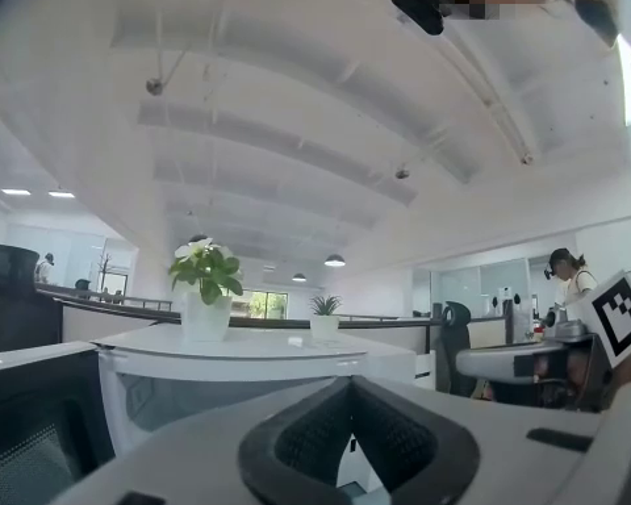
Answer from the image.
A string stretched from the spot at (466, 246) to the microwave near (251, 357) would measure 13.1 ft.
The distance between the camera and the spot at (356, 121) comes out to 8.4 ft.
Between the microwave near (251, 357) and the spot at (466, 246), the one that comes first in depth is the microwave near (251, 357).
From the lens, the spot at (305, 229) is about 17.0 ft away.
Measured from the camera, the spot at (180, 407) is 1.0 ft away.
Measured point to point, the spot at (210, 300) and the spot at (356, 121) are 10.2 ft apart.
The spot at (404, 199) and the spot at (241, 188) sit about 11.2 ft from each other.
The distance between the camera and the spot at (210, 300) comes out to 0.8 ft.
